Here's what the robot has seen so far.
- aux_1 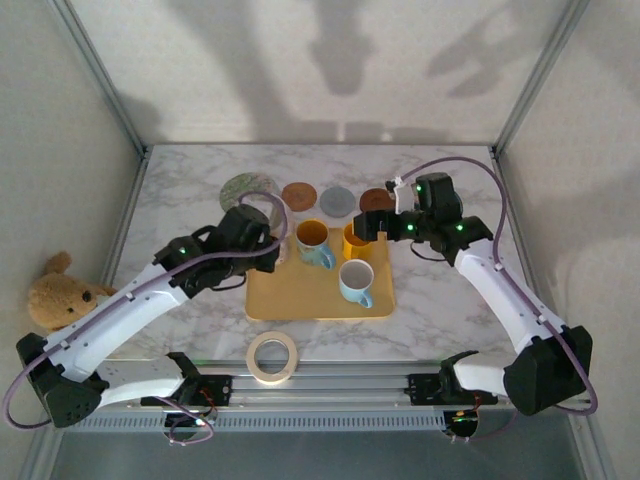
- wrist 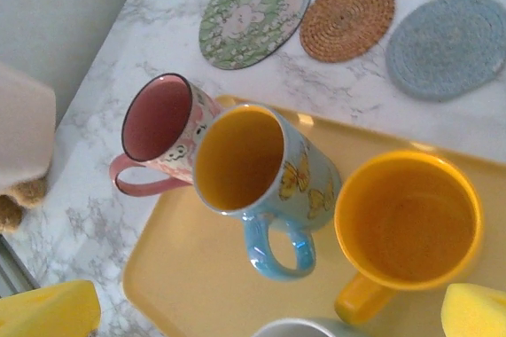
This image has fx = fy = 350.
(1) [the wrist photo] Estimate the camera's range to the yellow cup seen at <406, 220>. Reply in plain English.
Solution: About 28.2 centimetres.
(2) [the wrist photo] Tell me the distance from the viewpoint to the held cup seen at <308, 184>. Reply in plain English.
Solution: Maybe 26.0 centimetres.
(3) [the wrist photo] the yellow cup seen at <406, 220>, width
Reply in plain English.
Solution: Just about 7.9 centimetres.
